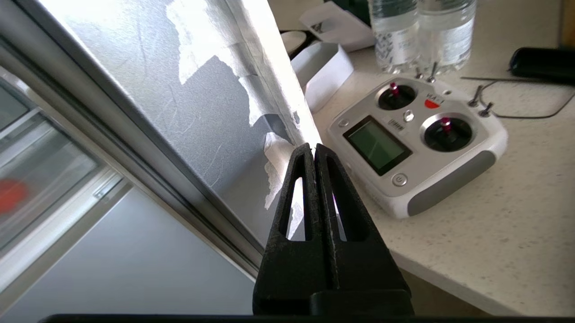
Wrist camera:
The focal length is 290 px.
**Which is farther out, point (409, 74) or point (326, 56)?**
point (326, 56)

**Guess how far point (434, 61) is from the lens. Answer in mm.**
417

**how far away is point (327, 24) from the camera in this shot
Answer in mm.**
572

**Point (327, 24) is how far from point (409, 74)? Answer in mm.**
215

**How far is it from point (326, 56) over to point (434, 61)? Answer in mm.**
187

